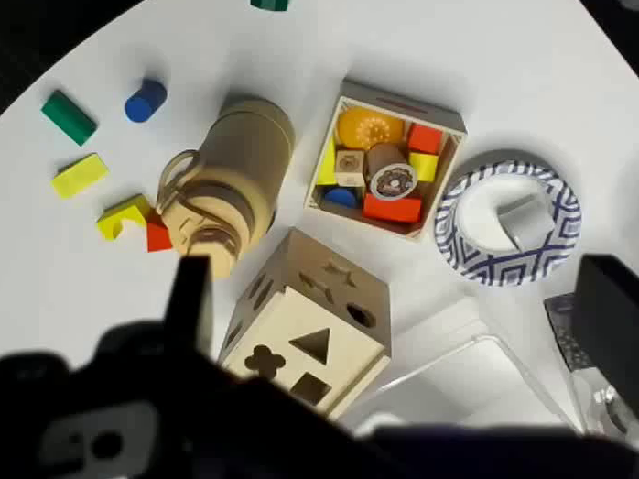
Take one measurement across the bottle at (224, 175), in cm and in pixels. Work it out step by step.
Physical span ~ 9.4 cm
Endpoints: (196, 150), (273, 220)
Span in the image = sqrt((273 - 196)**2 + (220 - 150)**2) = 104 px
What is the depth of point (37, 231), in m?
0.89
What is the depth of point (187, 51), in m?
0.75
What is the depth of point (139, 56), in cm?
75.7
